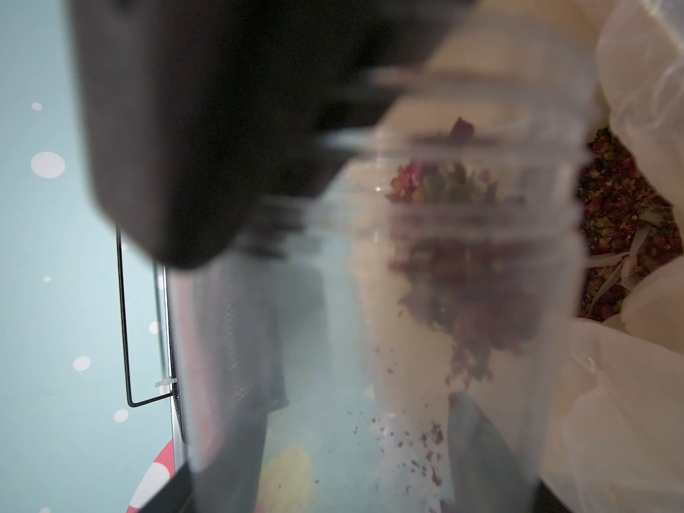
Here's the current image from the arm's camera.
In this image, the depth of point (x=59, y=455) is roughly thirty-five centimetres.
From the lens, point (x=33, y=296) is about thirty-six centimetres away.
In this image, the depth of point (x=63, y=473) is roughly thirty-five centimetres.
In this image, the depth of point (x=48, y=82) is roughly thirty-eight centimetres.
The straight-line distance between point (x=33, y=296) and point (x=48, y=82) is twenty-five centimetres.
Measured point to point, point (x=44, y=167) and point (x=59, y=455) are thirty-two centimetres apart.
